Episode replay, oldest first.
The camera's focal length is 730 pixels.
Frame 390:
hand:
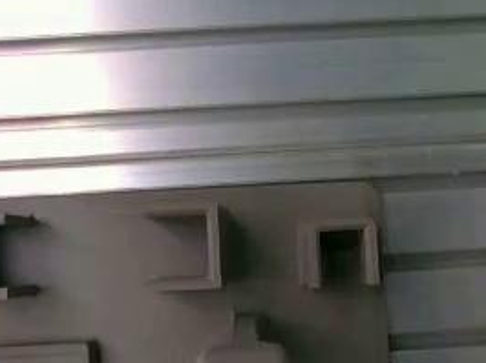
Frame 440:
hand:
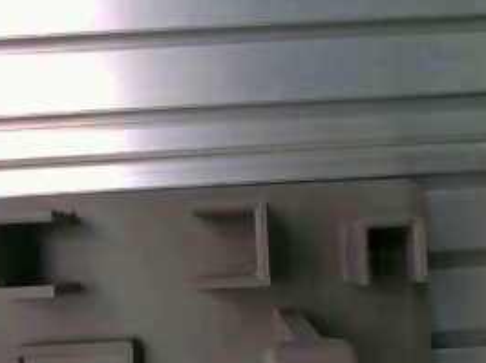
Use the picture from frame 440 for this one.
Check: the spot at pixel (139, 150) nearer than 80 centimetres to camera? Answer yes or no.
Yes
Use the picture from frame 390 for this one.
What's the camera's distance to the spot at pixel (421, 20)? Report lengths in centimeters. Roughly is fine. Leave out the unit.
37
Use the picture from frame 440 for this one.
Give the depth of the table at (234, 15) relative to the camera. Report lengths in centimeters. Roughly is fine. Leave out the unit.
37
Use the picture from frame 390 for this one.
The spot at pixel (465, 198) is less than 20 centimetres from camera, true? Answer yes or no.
No
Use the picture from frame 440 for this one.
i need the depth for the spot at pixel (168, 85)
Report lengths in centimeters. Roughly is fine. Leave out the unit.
37
